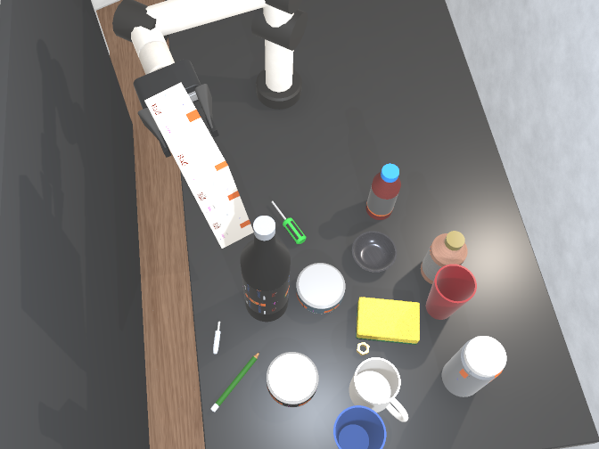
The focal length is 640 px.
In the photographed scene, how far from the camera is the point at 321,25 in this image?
1.423 meters

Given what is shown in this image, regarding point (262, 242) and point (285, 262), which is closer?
point (262, 242)

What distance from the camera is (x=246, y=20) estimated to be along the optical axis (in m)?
1.422

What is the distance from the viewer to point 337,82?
4.440 ft

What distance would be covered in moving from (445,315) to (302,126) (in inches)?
18.59

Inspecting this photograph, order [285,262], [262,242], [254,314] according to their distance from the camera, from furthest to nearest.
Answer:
[254,314] > [285,262] > [262,242]

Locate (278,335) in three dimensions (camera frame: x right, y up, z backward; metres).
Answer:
(-0.036, -0.191, -1.105)

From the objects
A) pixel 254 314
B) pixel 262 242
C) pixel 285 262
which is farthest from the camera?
pixel 254 314

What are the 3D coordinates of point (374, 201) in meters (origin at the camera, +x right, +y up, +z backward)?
(0.135, 0.041, -1.161)

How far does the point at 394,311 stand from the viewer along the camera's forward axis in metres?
1.103

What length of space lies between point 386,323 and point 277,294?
0.208m

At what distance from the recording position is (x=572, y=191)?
1.325 metres

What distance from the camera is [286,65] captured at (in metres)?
1.228

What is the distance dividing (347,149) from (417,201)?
0.174 meters

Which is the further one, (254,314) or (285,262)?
(254,314)

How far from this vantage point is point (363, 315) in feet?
3.601

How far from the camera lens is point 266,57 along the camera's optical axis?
1.221m

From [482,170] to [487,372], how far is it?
0.465 metres

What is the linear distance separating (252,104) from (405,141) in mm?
318

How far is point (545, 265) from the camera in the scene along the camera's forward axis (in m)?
1.479

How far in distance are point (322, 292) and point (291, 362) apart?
13.2cm

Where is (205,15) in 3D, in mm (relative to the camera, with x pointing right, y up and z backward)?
(-161, 359, -1096)
